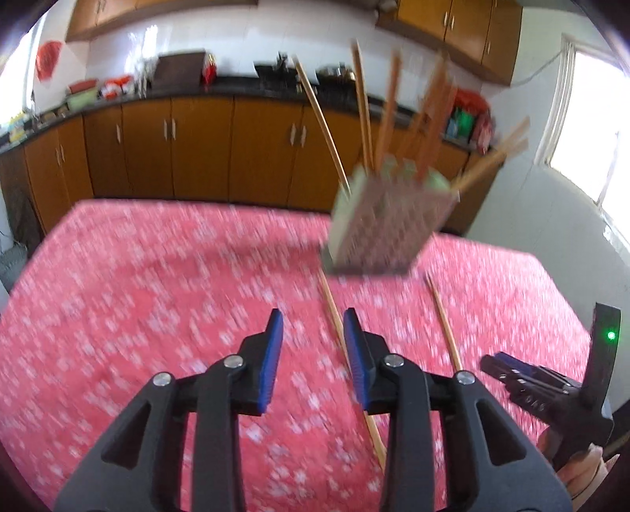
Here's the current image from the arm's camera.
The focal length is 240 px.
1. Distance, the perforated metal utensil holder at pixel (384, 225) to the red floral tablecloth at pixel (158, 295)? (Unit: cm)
26.1cm
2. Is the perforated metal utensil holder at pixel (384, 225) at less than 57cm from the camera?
Yes
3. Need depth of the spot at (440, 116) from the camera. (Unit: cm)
15.0cm
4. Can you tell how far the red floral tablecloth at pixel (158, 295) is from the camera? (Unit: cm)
21.6cm
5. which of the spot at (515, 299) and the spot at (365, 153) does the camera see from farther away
The spot at (515, 299)
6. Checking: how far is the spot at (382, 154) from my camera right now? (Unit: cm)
19.7cm
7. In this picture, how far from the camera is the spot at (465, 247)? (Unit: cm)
44.8cm
